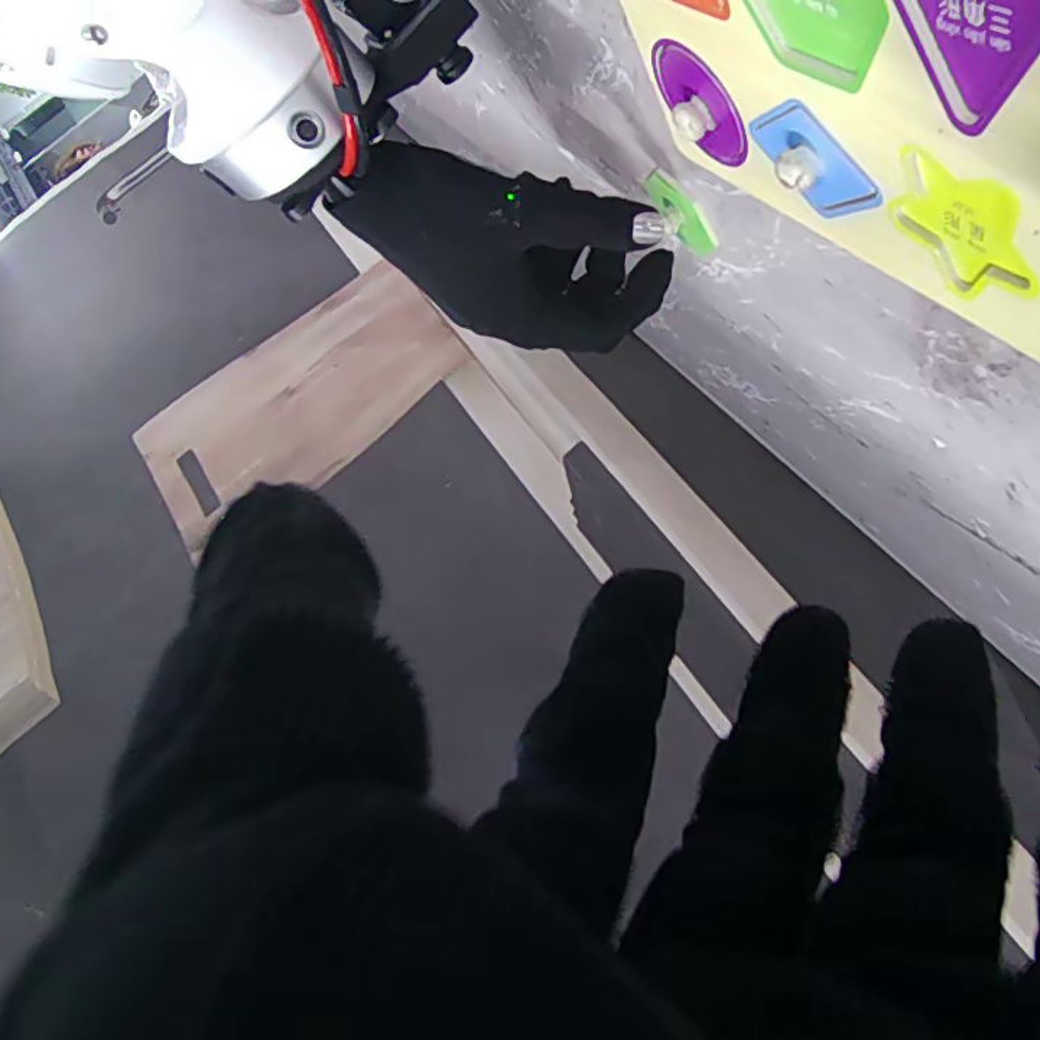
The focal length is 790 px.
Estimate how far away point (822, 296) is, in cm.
32.1
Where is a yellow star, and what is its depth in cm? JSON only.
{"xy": [955, 214], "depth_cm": 20.7}
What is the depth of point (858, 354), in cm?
33.3
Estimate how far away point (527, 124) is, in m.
0.484
